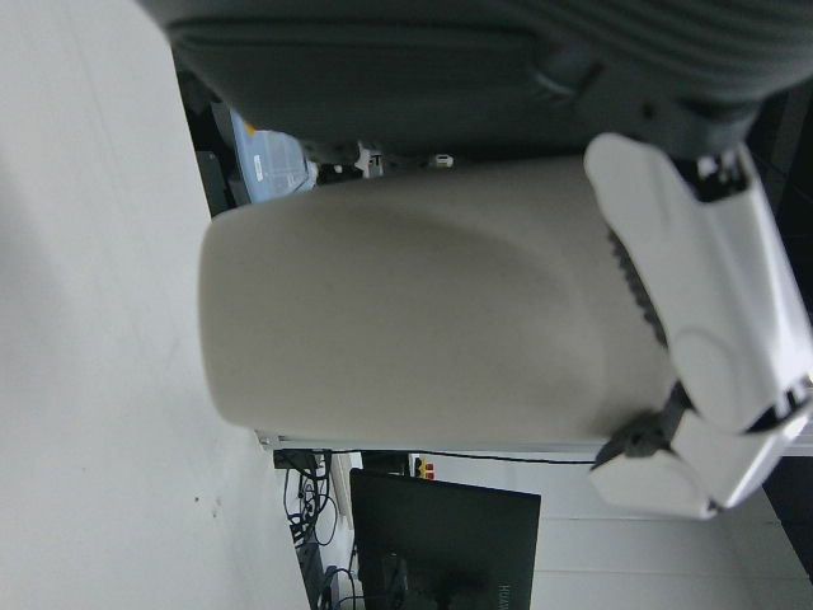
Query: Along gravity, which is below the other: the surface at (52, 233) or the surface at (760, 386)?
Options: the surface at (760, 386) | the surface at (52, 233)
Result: the surface at (52, 233)
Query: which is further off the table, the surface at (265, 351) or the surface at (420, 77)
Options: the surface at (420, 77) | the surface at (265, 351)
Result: the surface at (420, 77)
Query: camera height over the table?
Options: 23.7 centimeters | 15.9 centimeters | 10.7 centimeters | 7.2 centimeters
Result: 23.7 centimeters
